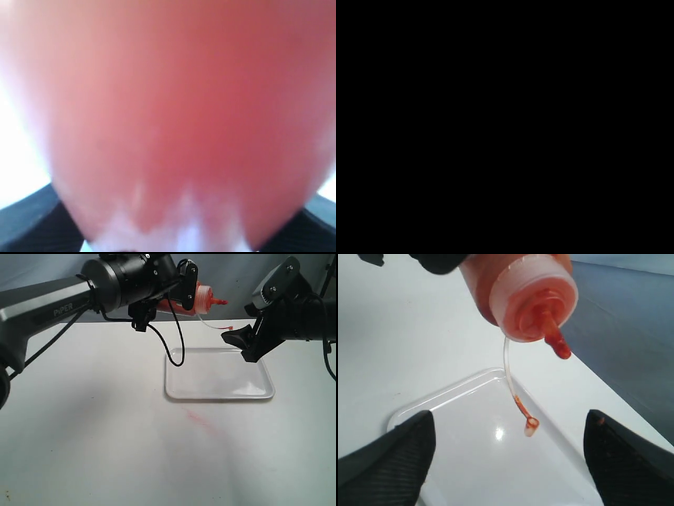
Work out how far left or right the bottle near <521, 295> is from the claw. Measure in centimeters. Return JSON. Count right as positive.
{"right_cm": 0.7}
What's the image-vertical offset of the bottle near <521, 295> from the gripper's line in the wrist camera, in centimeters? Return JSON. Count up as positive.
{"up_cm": 6.3}
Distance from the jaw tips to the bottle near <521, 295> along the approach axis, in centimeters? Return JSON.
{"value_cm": 3.2}
